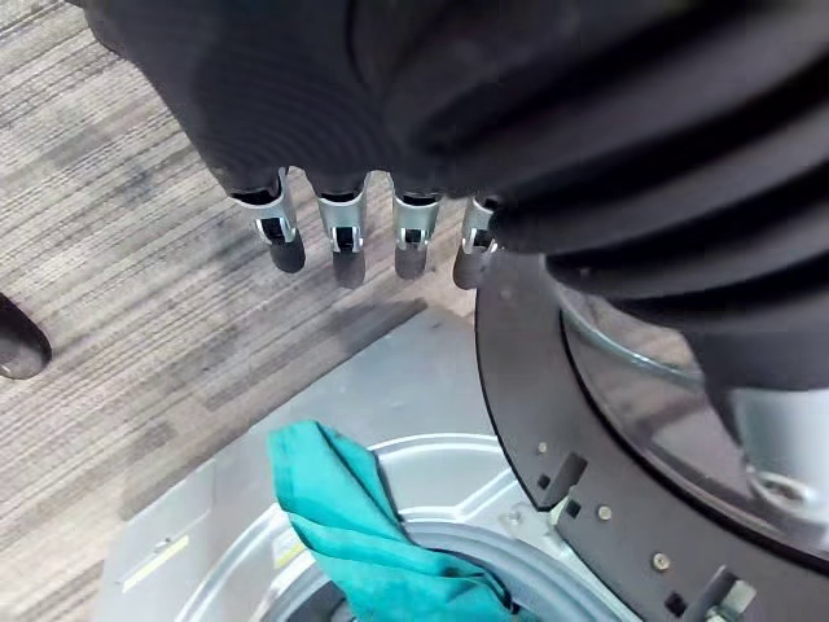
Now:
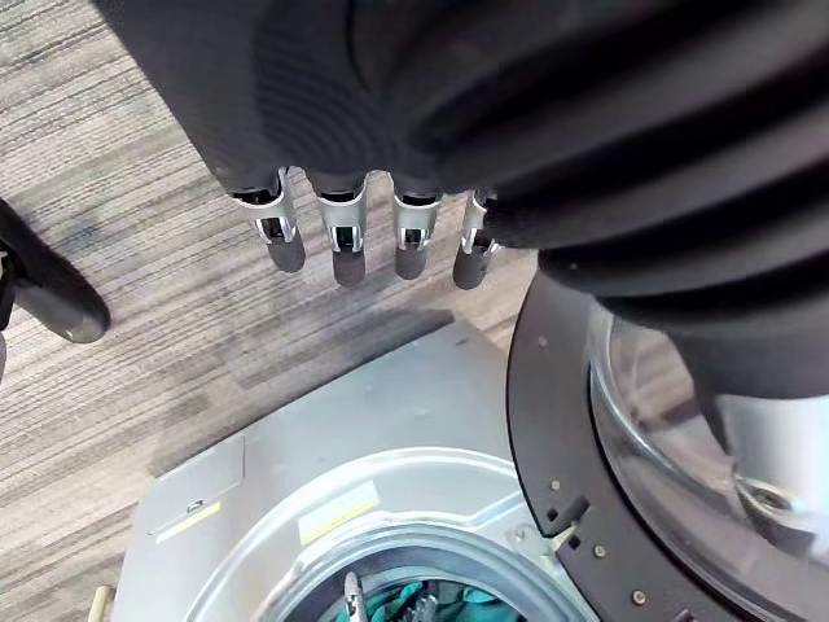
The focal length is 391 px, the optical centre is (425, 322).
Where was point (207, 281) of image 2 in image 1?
[149, 295]
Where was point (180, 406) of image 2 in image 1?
[143, 438]
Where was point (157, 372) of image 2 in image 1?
[111, 402]
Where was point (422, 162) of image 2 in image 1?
on the gripper
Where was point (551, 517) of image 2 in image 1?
[542, 485]
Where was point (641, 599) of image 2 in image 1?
[664, 563]
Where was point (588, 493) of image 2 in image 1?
[579, 448]
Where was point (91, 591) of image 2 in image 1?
out of view
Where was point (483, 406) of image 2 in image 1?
[462, 384]
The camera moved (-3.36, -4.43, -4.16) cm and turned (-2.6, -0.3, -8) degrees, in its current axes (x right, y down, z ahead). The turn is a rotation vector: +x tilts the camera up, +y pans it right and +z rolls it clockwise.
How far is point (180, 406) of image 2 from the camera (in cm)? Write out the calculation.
In image 1: (143, 438)
Lens distortion: small
With the camera's turn undone = (143, 438) rotated by (2.6, 0.3, 8) degrees = (137, 379)
Disparity in x = 137 - 180 = -43 px
Pixels from centre = 137 - 425 = -288 px
Depth = (focal length * move right - pixels from centre * move ahead) / disparity = (391 * (-3.36) - (-288) * (-4.16)) / (-43) = (-1313.76 - 1198.08) / (-43) = -2511.84 / (-43) = 58.4 cm
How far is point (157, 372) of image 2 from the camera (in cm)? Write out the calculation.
In image 1: (111, 402)
Lens distortion: small
With the camera's turn undone = (111, 402) rotated by (2.6, 0.3, 8) degrees = (109, 340)
Disparity in x = 109 - 157 = -48 px
Pixels from centre = 109 - 425 = -316 px
Depth = (focal length * move right - pixels from centre * move ahead) / disparity = (391 * (-3.36) - (-316) * (-4.16)) / (-48) = (-1313.76 - 1314.56) / (-48) = -2628.32 / (-48) = 54.8 cm
